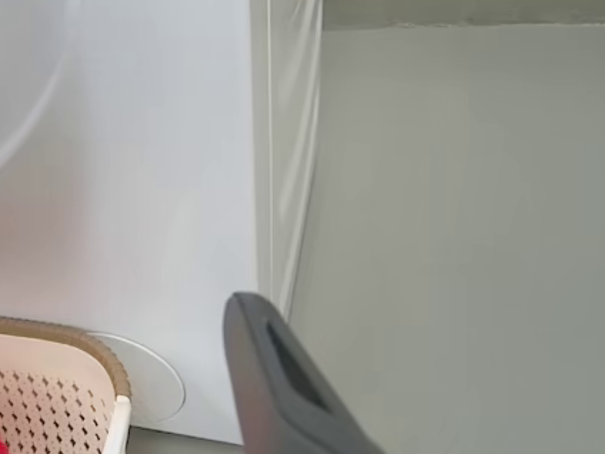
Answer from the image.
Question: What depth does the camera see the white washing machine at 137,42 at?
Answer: Its depth is about 329 mm.

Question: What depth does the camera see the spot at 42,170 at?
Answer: Its depth is about 386 mm.

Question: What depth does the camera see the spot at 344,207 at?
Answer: Its depth is about 783 mm.

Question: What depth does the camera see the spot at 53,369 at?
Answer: Its depth is about 475 mm.

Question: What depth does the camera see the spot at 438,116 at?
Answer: Its depth is about 909 mm.

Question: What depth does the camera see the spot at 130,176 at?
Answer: Its depth is about 383 mm.

